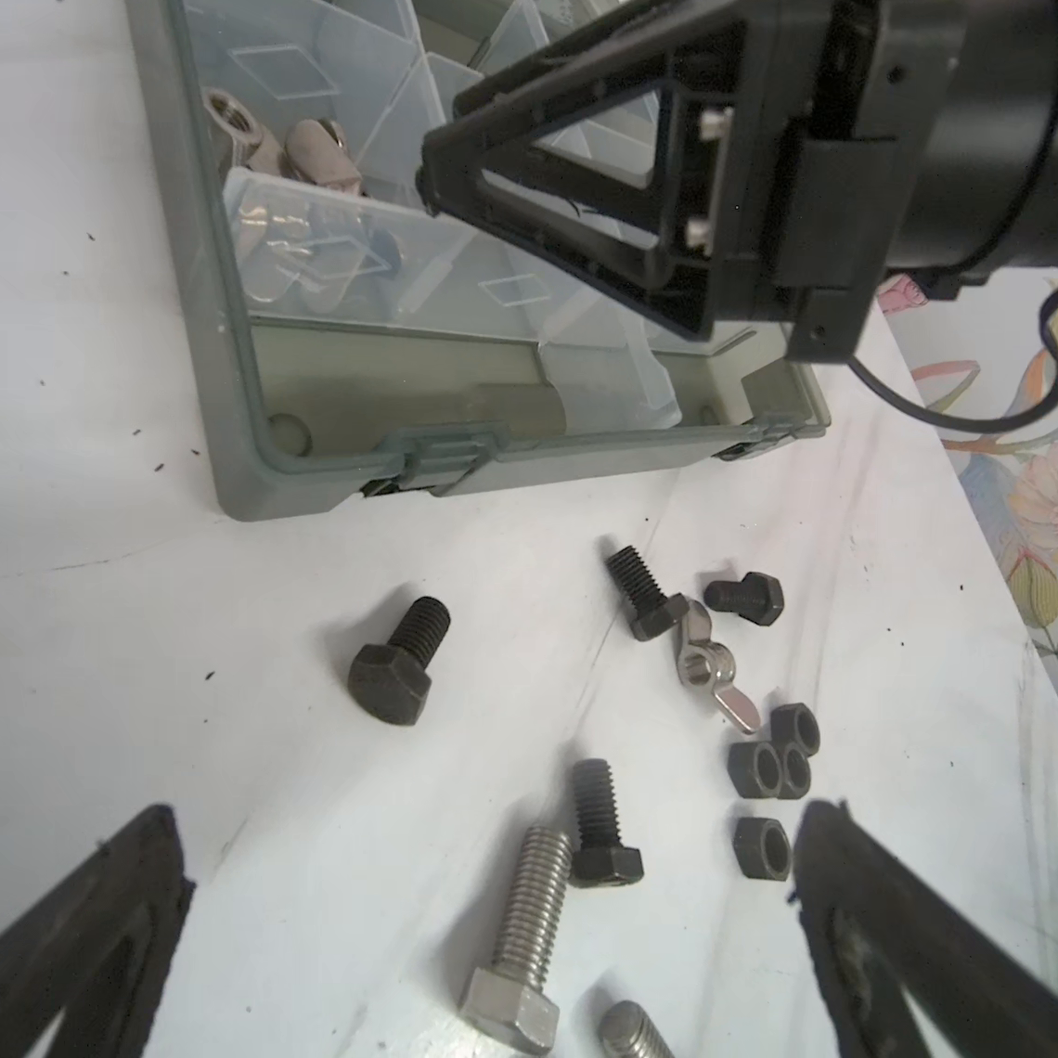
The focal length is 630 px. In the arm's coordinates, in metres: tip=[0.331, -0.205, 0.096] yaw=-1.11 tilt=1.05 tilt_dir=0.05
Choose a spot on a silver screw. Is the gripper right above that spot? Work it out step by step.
Silver screw: at (509, 1009)
Spot straight below the gripper: (285, 833)
Offset right in the picture ~ 0.054 m
Offset up in the picture ~ -0.037 m
Picture right, in the arm's axes = (cos(yaw), sin(yaw)) = (cos(-1.11), sin(-1.11)) = (0.445, -0.896)
Picture up, in the arm's axes = (-sin(yaw), cos(yaw)) = (0.896, 0.445)
Move = offset right * picture right + offset up * picture up = 0.054 * (0.445, -0.896) + (-0.037) * (0.896, 0.445) = (-0.009, -0.065) m
Target = tip + move = (0.331, -0.205) + (-0.009, -0.065) = (0.322, -0.270) m
Distance to move = sqrt((-0.009)**2 + (-0.065)**2) = 0.066 m
Lined up (within 0.02 m)? 0.066 >= 0.02, so no
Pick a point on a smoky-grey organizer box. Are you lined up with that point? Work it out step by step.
Smoky-grey organizer box: at (398, 355)
Spot straight below the gripper: (285, 833)
Offset right in the picture ~ 0.021 m
Offset up in the picture ~ 0.145 m
Picture right, in the arm's axes = (cos(yaw), sin(yaw)) = (cos(-1.11), sin(-1.11)) = (0.445, -0.896)
Picture up, in the arm's axes = (-sin(yaw), cos(yaw)) = (0.896, 0.445)
Move = offset right * picture right + offset up * picture up = 0.021 * (0.445, -0.896) + 0.145 * (0.896, 0.445) = (0.139, 0.046) m
Target = tip + move = (0.331, -0.205) + (0.139, 0.046) = (0.470, -0.159) m
Distance to move = sqrt(0.139**2 + 0.046**2) = 0.146 m
Lined up (within 0.02 m)? 0.146 >= 0.02, so no
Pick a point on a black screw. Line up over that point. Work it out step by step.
Black screw: at (658, 611)
Spot straight below the gripper: (285, 833)
Offset right in the picture ~ 0.132 m
Offset up in the picture ~ 0.070 m
Picture right, in the arm's axes = (cos(yaw), sin(yaw)) = (cos(-1.11), sin(-1.11)) = (0.445, -0.896)
Picture up, in the arm's axes = (-sin(yaw), cos(yaw)) = (0.896, 0.445)
Move = offset right * picture right + offset up * picture up = 0.132 * (0.445, -0.896) + 0.070 * (0.896, 0.445) = (0.121, -0.087) m
Target = tip + move = (0.331, -0.205) + (0.121, -0.087) = (0.452, -0.292) m
Distance to move = sqrt(0.121**2 + (-0.087)**2) = 0.149 m
Lined up before the move (within 0.02 m)? 0.149 >= 0.02, so no
